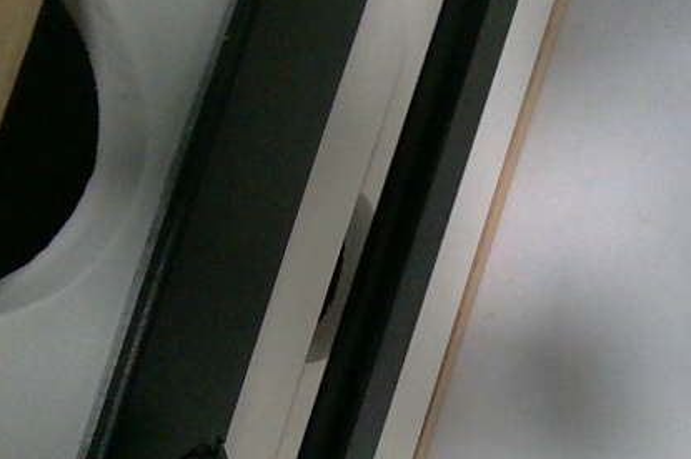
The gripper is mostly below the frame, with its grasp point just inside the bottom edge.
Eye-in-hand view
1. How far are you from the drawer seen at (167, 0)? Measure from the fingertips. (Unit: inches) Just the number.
3.0
